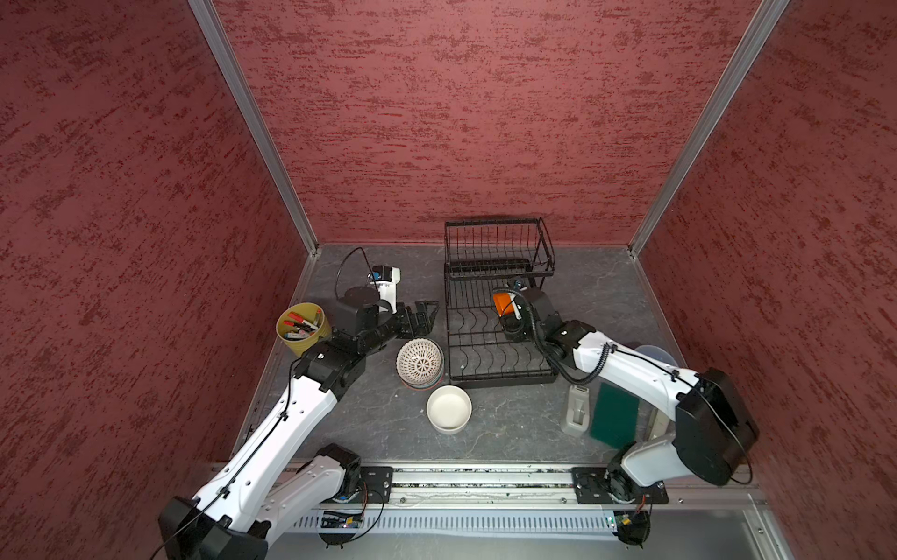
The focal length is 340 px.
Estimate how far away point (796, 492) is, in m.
0.67
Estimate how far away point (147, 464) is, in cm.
61.0
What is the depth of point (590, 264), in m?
1.20
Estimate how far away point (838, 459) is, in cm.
60.0
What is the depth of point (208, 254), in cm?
75.7
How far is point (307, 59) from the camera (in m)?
0.81
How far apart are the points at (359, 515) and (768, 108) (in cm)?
125.8
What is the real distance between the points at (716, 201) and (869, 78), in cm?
35.4
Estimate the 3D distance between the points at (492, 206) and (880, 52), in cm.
82.4
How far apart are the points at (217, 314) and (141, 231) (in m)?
0.25
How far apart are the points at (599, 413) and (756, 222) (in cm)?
57.8
